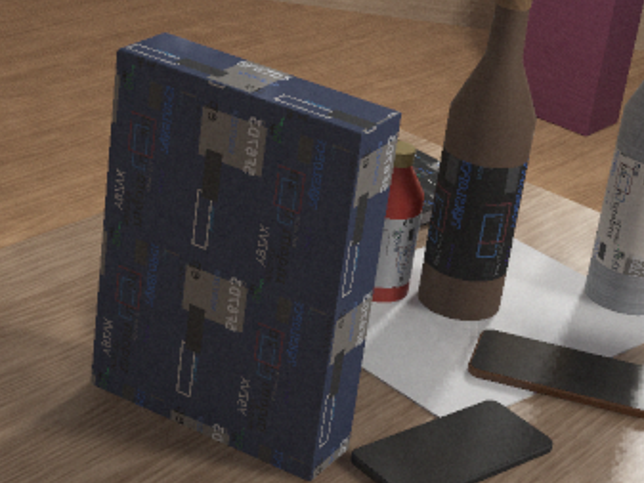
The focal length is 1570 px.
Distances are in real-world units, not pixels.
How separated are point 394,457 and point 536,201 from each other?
1.792ft

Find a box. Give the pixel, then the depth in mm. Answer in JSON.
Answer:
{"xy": [239, 249], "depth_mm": 1110}

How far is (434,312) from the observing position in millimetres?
1395

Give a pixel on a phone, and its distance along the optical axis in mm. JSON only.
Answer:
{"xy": [450, 453], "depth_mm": 1184}

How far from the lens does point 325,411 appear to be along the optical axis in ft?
3.70

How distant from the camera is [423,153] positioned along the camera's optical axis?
1685 millimetres

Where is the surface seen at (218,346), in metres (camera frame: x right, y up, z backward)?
(-0.075, -0.076, -1.150)

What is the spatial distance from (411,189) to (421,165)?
29.5 cm

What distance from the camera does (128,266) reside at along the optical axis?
1.17 meters

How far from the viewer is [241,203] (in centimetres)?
109.5

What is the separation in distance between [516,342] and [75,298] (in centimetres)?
37.8

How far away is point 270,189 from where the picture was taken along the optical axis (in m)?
1.08

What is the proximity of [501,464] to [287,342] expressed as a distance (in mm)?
197

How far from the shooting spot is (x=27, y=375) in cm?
123.2

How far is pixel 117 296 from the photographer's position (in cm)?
118.5

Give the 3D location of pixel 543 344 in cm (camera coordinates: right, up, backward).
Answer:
(19.2, -9.0, -135.1)
